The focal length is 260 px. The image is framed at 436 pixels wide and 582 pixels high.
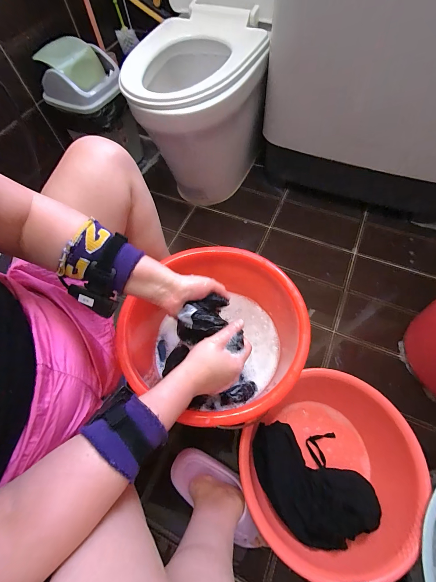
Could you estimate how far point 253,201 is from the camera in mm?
1092

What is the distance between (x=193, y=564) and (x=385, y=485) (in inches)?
17.74

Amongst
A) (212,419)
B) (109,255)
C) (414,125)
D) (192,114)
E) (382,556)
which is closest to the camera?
(109,255)

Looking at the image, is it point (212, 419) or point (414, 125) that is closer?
point (212, 419)

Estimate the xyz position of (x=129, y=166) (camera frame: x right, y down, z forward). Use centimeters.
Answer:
(-17.7, -24.9, 52.8)

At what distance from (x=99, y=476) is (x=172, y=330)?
389 millimetres

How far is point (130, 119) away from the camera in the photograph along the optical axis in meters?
0.976

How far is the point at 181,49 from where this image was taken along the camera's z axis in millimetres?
844

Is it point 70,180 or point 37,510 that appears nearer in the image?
point 37,510

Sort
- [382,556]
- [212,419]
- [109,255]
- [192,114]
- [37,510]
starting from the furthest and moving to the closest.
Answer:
[192,114] > [382,556] > [212,419] > [109,255] > [37,510]

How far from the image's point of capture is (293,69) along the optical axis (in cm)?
77.8

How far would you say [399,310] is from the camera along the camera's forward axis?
2.618 ft

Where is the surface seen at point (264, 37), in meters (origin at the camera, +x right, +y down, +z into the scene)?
(0.131, -0.709, 0.739)

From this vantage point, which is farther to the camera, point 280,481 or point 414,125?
point 414,125

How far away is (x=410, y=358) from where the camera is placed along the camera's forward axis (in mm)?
723

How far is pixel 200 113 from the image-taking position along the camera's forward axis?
0.655 metres

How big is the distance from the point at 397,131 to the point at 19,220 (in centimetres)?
94.3

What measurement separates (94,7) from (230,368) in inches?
60.69

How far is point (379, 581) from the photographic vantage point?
1.453 feet

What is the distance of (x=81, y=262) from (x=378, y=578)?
0.701m

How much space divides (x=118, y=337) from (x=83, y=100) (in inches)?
32.83

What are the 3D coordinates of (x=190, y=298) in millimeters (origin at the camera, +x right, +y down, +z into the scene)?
(-43, 12, 418)

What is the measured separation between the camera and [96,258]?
0.370 m
